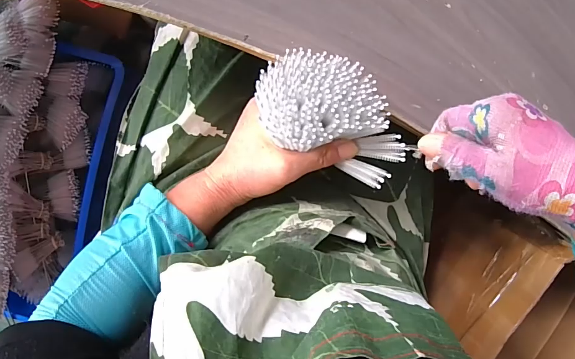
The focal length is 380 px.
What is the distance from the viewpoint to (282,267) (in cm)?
23.5

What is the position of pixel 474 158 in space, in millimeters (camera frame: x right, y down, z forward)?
(113, -16, 213)

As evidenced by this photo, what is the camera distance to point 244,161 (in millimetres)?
292

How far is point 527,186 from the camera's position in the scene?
0.621ft

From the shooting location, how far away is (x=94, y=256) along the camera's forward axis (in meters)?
0.27

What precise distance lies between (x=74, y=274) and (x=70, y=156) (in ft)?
1.58

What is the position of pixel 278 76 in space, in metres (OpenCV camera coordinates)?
(-0.006, -0.068, 0.244)

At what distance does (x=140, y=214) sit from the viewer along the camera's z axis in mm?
281

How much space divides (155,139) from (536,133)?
0.31 m

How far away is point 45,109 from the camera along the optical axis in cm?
58.1

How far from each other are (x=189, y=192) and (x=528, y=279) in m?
0.43

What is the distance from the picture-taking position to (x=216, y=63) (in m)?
0.35

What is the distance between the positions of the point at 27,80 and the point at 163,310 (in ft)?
1.64

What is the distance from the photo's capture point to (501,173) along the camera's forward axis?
0.20 m

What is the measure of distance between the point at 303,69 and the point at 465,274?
41.8 centimetres

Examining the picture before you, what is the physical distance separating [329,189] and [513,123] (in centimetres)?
20.6

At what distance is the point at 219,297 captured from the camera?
187 mm

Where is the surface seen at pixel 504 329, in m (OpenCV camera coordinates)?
(0.279, 0.182, 0.402)
